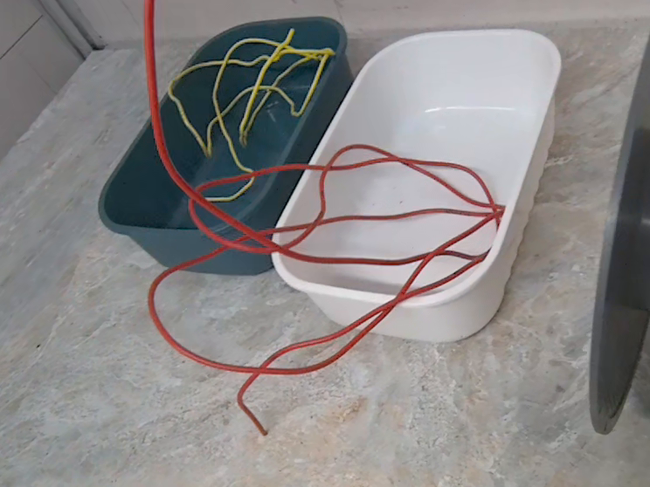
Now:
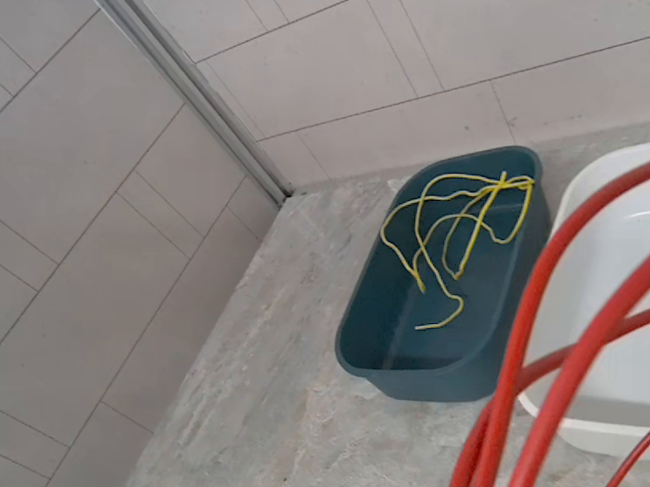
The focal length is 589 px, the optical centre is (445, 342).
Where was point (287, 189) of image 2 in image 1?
[96, 42]
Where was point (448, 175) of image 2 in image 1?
[253, 40]
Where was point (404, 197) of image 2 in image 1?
[204, 57]
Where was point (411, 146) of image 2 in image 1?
[234, 11]
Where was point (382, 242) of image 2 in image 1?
[169, 98]
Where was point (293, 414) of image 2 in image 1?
[58, 279]
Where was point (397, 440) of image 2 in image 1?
[166, 310]
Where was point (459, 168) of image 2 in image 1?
[265, 33]
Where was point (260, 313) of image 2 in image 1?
[39, 172]
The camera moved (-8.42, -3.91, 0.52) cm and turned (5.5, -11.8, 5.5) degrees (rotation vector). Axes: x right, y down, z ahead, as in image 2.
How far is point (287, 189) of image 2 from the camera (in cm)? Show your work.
In image 1: (96, 42)
Lens distortion: small, but non-square pixels can throw off triangulation
Estimated depth ≈ 92.0 cm
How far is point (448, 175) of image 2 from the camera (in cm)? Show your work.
In image 1: (253, 40)
Lens distortion: small, but non-square pixels can throw off triangulation
Estimated depth ≈ 60.0 cm
